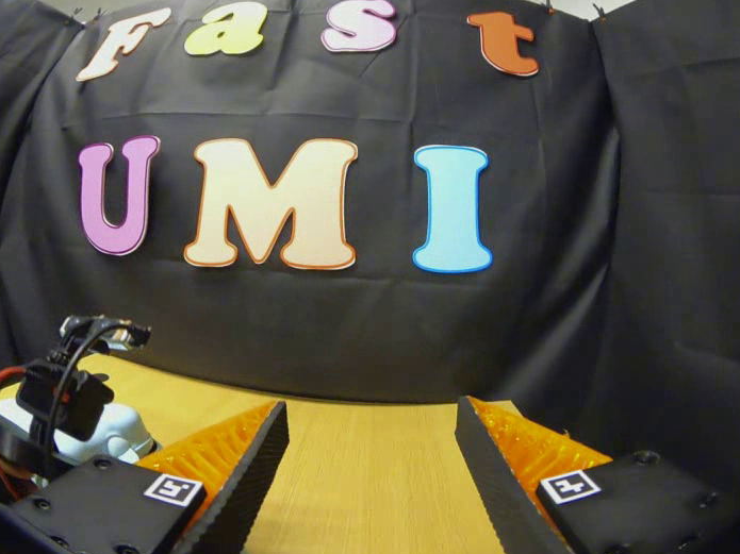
Guess how far point (407, 417) is from the lens. (Unit: centimetres) Approx. 70.6 centimetres
Camera distance of point (142, 369), in centimetres? Approx. 72.3 centimetres
At what distance from the camera does point (333, 402) appear, in centimetres? Approx. 75.1 centimetres
How far into the scene is point (469, 124), counting from the camera, in centimetres? Approx. 70.5 centimetres
